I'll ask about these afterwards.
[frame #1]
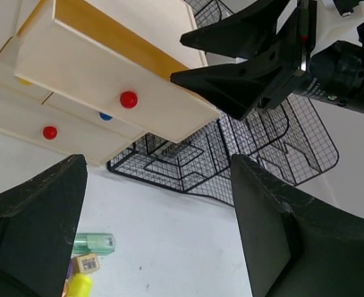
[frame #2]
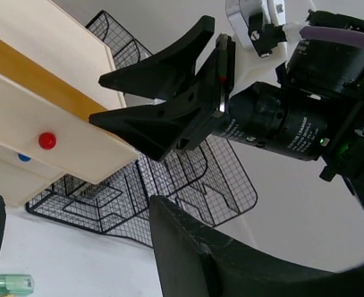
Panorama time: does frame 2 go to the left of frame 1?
no
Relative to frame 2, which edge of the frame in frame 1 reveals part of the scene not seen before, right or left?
left
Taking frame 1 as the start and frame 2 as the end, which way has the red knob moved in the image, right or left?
left
